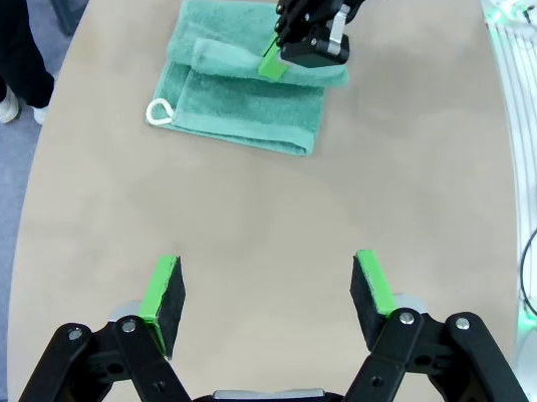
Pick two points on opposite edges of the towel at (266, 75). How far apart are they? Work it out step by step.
Actual span ~ 19.0 cm
Endpoints: (167, 55), (326, 88)
Span in the image = sqrt((326 - 167)**2 + (88 - 55)**2) = 162 px
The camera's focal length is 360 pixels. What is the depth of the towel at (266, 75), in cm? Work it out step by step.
Depth = focal length * actual span / span in the image = 360 * 19.0 / 162 = 42.2 cm
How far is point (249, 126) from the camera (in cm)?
38.6
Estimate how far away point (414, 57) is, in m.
0.444
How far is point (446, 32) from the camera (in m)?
0.466
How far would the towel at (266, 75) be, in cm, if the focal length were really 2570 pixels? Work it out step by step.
Depth = focal length * actual span / span in the image = 2570 * 19.0 / 162 = 301.4 cm
